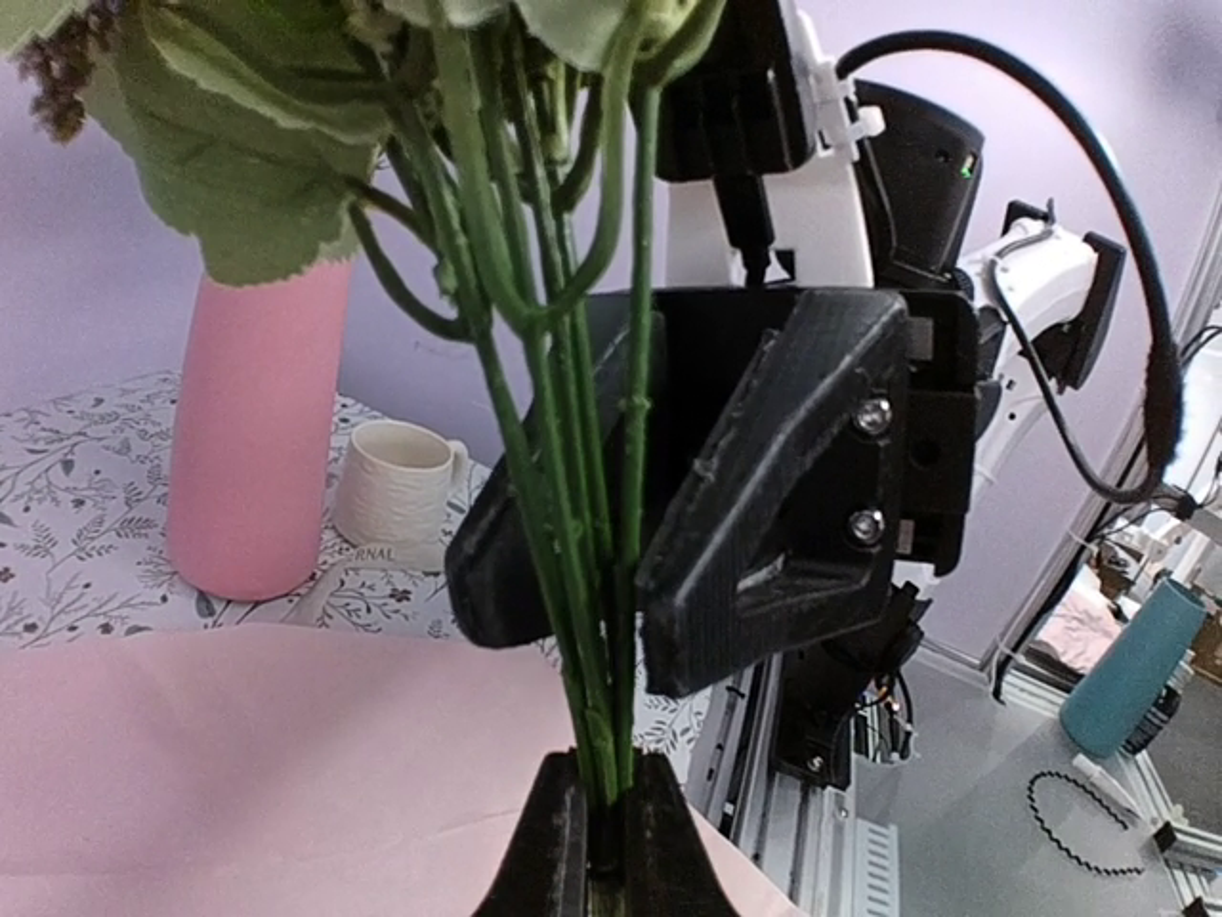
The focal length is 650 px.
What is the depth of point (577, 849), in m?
0.07
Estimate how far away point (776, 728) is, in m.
0.48
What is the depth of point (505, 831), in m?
0.33
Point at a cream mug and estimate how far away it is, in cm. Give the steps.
Pixel: (398, 488)
Edges: (341, 474), (447, 498)
Span in the image = √((447 − 341)² + (498 − 474)²) = 109 px
Actual span ≈ 9.2 cm
Depth = focal length × actual span / span in the image = 650 × 9.2 / 109 = 54.9 cm
